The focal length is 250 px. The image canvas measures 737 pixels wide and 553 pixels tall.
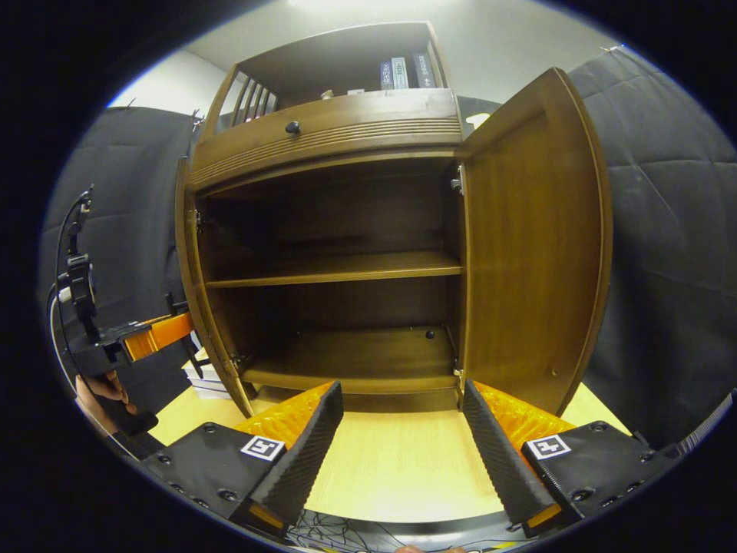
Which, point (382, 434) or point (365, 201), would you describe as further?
point (365, 201)

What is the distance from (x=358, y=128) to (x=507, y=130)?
261mm

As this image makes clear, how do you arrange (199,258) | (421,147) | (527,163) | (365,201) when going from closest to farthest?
(527,163)
(421,147)
(199,258)
(365,201)

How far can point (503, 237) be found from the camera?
0.227 metres

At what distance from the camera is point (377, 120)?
33.1 centimetres

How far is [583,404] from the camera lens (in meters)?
0.329

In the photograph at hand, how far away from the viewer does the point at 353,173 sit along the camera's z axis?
479mm

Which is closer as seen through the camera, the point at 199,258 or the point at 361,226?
the point at 199,258

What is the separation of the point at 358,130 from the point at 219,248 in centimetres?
42.6

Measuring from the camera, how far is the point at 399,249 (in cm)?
74.2

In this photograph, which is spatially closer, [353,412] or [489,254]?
[489,254]

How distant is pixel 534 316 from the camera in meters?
0.170

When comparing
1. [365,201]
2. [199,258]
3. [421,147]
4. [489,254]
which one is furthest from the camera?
[365,201]

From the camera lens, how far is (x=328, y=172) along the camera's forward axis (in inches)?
17.00

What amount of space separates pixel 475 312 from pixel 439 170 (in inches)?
14.06

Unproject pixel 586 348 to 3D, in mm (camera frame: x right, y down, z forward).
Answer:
(134, 51, 101)

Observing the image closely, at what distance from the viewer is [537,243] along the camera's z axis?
160 millimetres

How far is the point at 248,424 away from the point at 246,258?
624 mm

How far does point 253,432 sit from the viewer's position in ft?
0.268

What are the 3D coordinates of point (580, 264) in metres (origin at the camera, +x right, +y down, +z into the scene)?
(0.128, -0.010, 0.108)

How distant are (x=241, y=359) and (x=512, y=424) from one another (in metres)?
0.639

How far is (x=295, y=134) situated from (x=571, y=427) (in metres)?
0.521

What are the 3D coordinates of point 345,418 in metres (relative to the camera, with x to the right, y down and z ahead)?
(-0.068, 0.388, 0.502)
